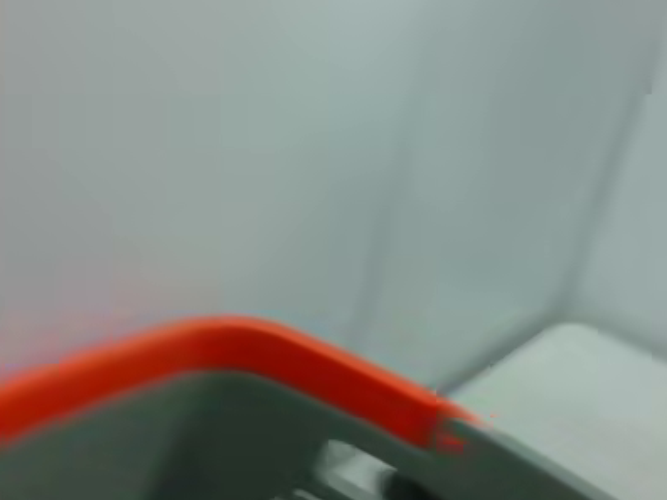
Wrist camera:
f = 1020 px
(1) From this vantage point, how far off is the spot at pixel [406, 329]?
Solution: about 70.7 cm
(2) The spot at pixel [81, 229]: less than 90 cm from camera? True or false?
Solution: true
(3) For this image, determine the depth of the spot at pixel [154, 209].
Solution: about 44.1 cm
